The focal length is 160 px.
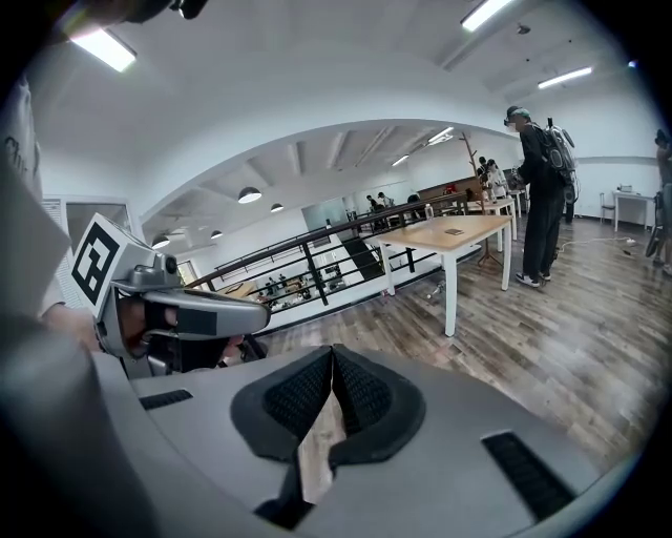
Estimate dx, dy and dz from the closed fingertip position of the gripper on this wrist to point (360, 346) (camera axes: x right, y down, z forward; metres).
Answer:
(0.250, 0.653, 1.197)

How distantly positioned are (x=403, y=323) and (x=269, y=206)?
20.959 ft

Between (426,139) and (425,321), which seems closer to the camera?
(425,321)

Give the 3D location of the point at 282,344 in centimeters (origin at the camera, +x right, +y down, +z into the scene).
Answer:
(-55.9, 87.3, 163.4)

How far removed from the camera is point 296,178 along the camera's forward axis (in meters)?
5.93

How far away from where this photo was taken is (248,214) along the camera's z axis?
5.93 m

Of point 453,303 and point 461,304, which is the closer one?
point 453,303

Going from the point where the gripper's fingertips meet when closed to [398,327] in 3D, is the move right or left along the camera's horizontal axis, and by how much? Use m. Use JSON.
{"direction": "right", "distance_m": 0.615}

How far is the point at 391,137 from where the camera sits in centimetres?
424.0

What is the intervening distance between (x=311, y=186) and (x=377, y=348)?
20.949 feet

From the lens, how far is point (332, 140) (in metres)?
4.10

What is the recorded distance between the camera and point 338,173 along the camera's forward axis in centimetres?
609.7

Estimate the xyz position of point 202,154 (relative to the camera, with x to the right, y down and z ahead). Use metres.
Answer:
(-1.471, -1.250, 1.264)

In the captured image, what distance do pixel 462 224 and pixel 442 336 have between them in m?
0.98

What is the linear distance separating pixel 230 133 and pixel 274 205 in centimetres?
466.8

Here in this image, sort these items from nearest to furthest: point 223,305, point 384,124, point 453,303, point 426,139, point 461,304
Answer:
point 223,305, point 453,303, point 461,304, point 384,124, point 426,139

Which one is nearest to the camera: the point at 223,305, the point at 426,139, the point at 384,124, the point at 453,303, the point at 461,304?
the point at 223,305

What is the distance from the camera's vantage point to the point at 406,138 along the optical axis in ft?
14.33

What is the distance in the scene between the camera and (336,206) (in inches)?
271.36

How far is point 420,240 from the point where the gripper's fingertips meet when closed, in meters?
1.27

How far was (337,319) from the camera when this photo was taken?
1.78 metres

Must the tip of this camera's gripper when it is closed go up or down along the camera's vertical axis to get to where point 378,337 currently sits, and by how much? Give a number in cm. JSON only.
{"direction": "down", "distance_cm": 59.4}

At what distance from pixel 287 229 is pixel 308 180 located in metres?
2.23

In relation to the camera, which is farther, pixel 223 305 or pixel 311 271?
pixel 311 271

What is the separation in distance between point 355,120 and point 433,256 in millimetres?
2206

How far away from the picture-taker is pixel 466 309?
1209 millimetres

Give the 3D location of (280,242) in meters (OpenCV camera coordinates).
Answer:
(-2.231, -1.022, 6.595)
